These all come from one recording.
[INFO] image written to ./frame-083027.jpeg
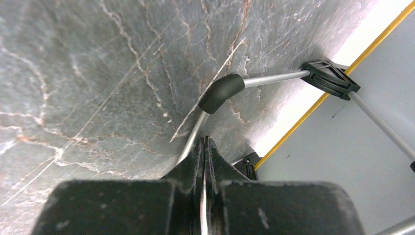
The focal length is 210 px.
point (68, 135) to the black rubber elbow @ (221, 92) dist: 6.8cm
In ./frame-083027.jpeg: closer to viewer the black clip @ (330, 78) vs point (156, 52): point (156, 52)
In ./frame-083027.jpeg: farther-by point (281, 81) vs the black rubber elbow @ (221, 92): 5.8cm
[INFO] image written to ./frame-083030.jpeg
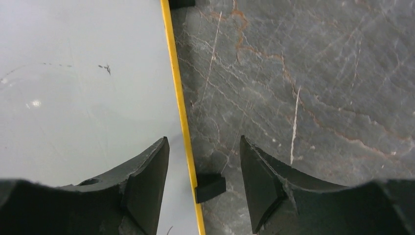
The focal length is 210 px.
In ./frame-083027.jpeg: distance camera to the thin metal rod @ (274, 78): 14.2cm
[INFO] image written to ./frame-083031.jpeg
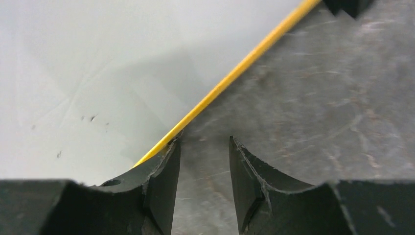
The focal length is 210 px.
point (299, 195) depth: 4.1cm
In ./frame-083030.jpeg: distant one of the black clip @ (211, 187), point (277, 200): the black clip @ (211, 187)
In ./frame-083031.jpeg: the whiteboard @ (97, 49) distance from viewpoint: 13.4cm
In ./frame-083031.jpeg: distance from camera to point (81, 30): 13.0cm
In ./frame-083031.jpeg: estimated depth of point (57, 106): 14.4cm
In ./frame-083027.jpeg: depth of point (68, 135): 7.4cm
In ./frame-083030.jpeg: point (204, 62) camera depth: 17.8cm
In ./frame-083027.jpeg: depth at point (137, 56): 6.8cm
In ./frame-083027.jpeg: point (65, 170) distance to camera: 8.7cm
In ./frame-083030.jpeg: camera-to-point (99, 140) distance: 19.8cm
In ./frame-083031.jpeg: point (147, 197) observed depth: 6.3cm
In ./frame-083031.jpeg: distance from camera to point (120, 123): 15.0cm
